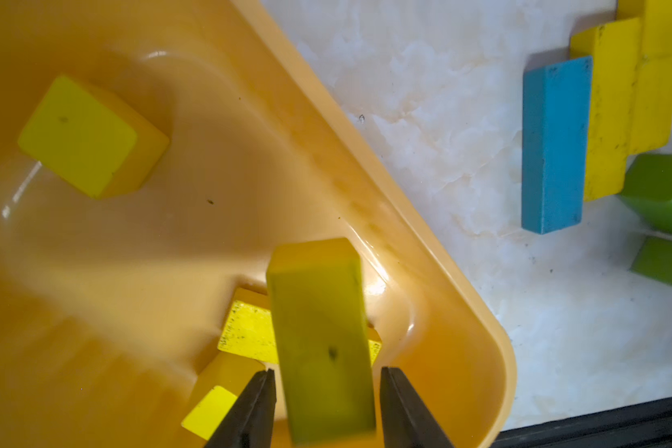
What side-to-side motion aligns the claw with the yellow cube at (223, 380)? Answer in mm. Answer in JSON. Use signs: + is right.
=> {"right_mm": -51}
Horizontal alignment with the yellow building block at (85, 134) requires moving which way, left or right? Answer in JSON.
=> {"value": "left"}
Distance of the yellow cube at (223, 380) from the lens? Answer in mm. Answer in JSON.
=> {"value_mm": 137}
Give the along-axis distance from the fingertip plane to the yellow building block at (85, 134). Answer in mm. Answer in JSON.
=> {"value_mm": 40}
